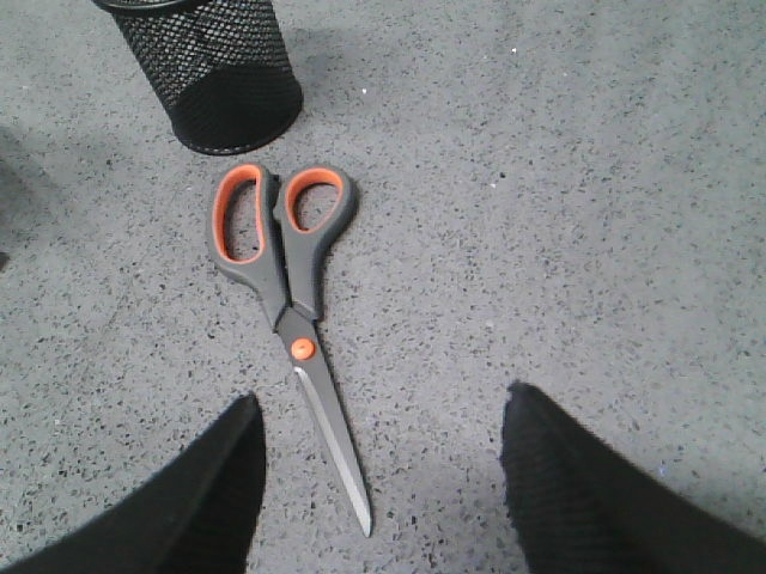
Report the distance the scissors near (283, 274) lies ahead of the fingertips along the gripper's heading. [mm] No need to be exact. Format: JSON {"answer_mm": 166}
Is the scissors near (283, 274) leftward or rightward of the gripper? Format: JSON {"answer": "left"}
